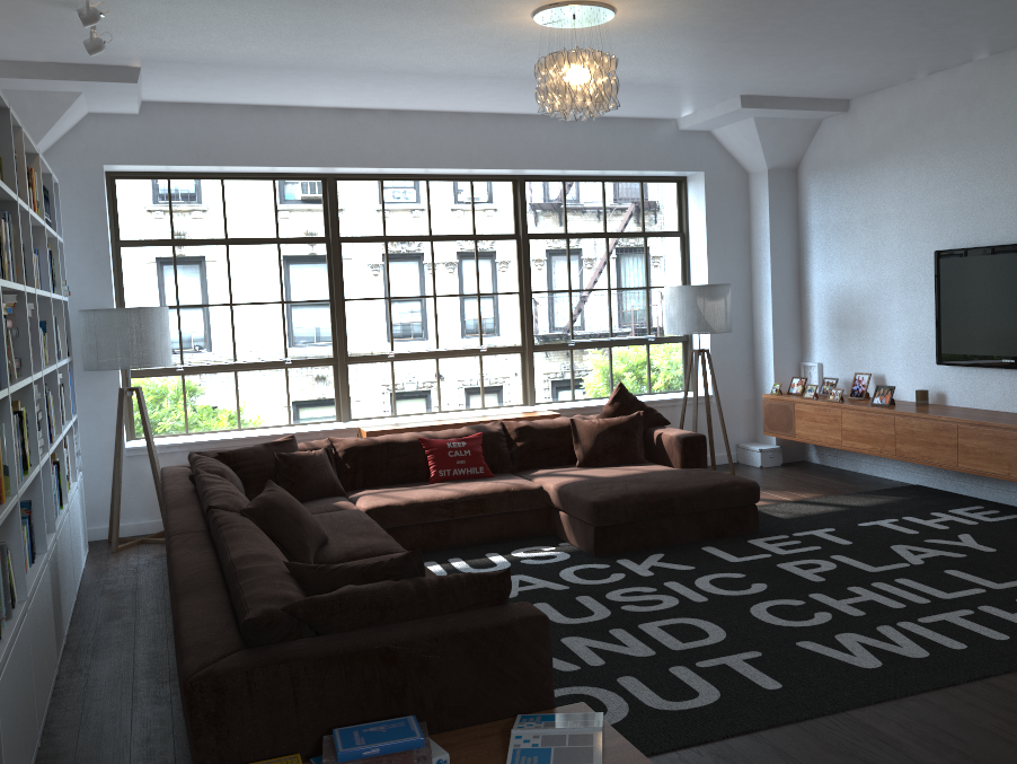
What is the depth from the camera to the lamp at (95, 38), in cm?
487.4
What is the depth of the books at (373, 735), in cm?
267.4
